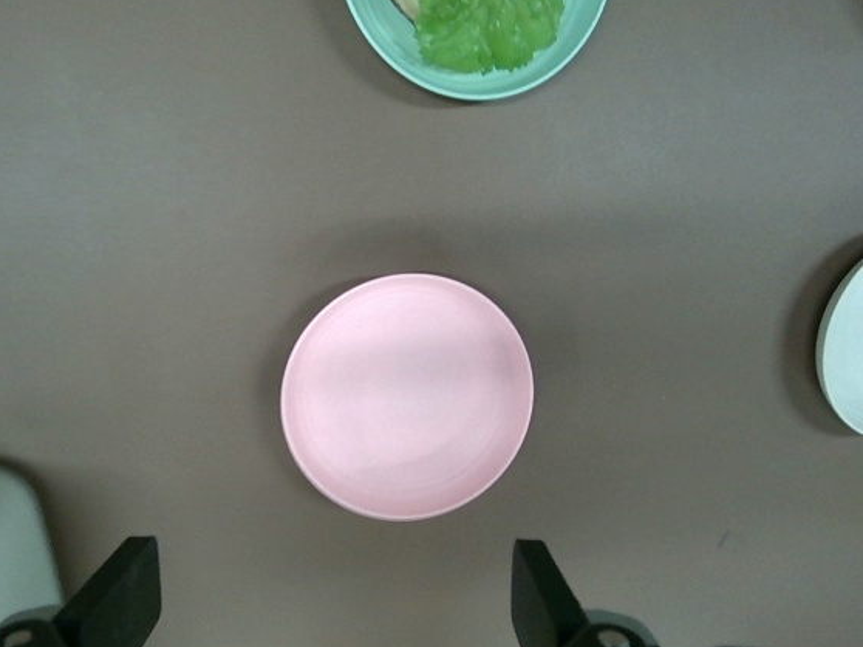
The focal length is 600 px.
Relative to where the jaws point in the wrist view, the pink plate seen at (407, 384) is 0.005 meters up.
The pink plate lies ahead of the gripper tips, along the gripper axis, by 0.327 meters.
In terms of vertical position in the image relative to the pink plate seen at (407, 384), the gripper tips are further down.
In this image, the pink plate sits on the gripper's right.
